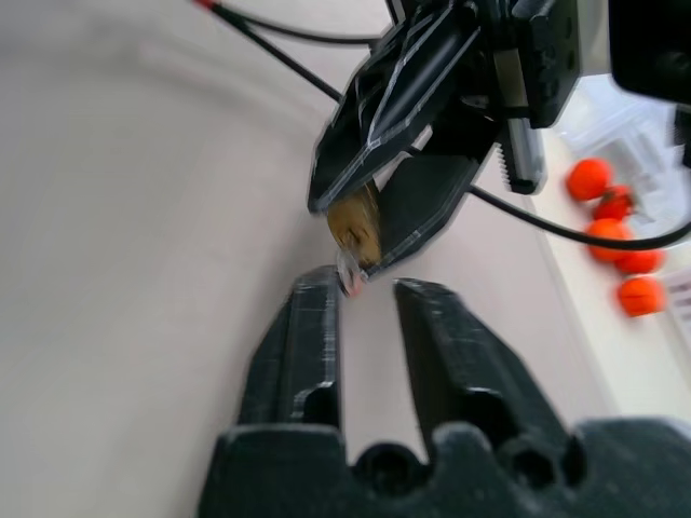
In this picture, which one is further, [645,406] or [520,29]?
[645,406]

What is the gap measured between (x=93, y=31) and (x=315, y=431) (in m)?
0.241

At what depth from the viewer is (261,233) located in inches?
8.60

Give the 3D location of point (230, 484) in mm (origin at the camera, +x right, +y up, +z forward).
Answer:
(-14, -28, 52)

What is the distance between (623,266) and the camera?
0.415 m

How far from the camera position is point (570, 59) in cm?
12.5

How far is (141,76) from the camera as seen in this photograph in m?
0.217

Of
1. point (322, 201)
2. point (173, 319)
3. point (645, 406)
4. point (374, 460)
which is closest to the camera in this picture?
point (374, 460)

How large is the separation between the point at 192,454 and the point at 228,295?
6.8cm

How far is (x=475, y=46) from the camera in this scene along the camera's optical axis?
12.0 centimetres

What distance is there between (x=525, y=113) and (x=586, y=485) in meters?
0.114

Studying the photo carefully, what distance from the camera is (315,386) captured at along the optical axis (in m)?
0.066

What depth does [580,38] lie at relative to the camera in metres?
0.128

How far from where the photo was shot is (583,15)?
0.124 meters

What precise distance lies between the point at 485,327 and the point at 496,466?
0.029 meters

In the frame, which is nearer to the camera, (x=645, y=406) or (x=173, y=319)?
(x=173, y=319)

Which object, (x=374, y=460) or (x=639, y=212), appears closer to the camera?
(x=374, y=460)

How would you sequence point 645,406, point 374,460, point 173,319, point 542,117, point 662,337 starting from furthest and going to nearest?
point 662,337
point 645,406
point 173,319
point 542,117
point 374,460

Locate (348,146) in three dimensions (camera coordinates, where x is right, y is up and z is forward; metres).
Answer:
(0.001, 0.028, 0.107)

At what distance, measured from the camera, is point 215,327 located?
0.186 m

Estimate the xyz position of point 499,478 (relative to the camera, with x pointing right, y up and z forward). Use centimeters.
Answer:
(1.9, -2.7, 5.2)

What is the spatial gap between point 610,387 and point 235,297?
1.066 feet

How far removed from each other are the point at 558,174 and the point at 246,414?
0.488 m
